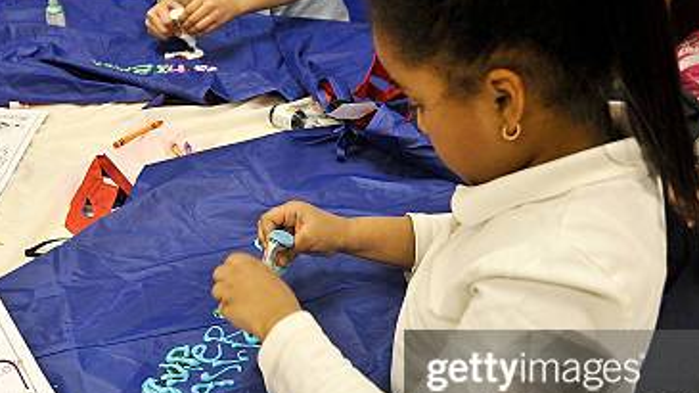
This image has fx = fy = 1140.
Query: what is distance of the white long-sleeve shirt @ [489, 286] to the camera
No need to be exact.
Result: 33 in
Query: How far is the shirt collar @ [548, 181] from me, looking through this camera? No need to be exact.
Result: 34 in
